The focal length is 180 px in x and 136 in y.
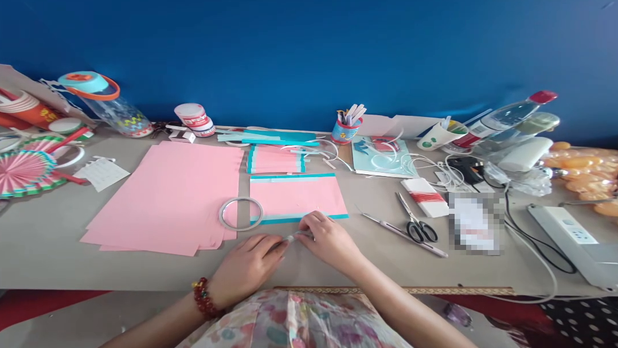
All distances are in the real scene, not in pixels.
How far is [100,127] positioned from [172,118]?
0.200m

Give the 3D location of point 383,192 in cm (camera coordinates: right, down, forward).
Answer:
(17.9, 5.9, 46.4)

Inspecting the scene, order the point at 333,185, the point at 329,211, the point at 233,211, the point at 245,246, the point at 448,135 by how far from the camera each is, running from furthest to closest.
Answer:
the point at 448,135 > the point at 333,185 > the point at 329,211 > the point at 233,211 > the point at 245,246

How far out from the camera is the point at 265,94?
44.6 centimetres

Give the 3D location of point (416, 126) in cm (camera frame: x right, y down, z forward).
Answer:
(30.9, -18.6, 55.5)

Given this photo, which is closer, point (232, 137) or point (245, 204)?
point (245, 204)

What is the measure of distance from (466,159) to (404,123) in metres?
0.215

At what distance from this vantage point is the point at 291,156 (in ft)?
1.540

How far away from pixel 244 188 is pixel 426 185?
44.1 cm

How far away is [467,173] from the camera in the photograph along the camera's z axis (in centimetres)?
51.5

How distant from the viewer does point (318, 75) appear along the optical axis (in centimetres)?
42.6

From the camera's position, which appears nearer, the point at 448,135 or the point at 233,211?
the point at 233,211

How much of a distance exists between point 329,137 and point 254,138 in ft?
0.714

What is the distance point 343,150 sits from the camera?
514 mm

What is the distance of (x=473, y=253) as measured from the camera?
48.7 centimetres

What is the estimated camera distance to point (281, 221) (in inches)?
14.66

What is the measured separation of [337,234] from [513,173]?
56.7 cm

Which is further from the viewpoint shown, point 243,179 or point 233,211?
point 243,179

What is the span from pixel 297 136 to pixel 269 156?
0.125 m

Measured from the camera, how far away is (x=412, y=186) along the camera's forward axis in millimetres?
472

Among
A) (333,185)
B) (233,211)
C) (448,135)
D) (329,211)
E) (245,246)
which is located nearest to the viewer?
(245,246)

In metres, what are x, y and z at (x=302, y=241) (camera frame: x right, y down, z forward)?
(-0.013, 0.162, 0.333)

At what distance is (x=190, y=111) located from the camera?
38.2 cm
